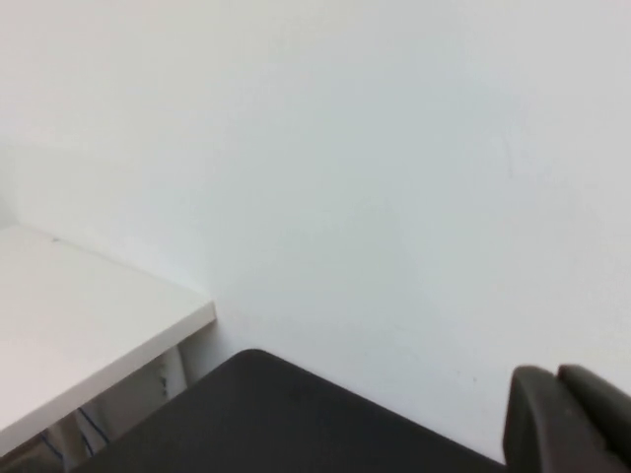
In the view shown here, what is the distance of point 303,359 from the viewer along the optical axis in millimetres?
751

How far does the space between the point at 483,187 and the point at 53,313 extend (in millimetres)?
651

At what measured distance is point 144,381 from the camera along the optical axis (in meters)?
0.92

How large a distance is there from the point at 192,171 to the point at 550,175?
0.44 meters

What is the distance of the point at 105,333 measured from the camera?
79.9cm

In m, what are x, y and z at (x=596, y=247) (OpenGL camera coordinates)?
(0.206, -0.003, -0.429)

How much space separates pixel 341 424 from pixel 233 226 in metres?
0.26

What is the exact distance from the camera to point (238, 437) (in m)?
0.67

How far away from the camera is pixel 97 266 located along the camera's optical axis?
3.186ft

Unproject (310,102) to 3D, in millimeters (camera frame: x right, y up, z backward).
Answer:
(2, 132, -556)

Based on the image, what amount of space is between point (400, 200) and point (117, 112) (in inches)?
17.18

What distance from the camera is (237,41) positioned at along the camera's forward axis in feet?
1.92

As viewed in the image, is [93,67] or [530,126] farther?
[93,67]

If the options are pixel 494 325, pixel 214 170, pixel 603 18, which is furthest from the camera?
pixel 214 170

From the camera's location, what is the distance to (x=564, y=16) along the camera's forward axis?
1.243 ft

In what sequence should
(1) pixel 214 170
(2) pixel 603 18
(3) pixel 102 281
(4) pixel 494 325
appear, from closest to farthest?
(2) pixel 603 18 → (4) pixel 494 325 → (1) pixel 214 170 → (3) pixel 102 281

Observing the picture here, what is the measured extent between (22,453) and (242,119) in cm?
46.9

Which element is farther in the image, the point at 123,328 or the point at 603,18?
the point at 123,328

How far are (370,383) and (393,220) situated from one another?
225mm

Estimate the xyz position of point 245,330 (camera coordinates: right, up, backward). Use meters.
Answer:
(-0.084, -0.119, -0.812)

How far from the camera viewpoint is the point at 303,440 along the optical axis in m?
0.65

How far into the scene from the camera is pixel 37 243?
106.9 cm

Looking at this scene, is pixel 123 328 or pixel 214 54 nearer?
pixel 214 54
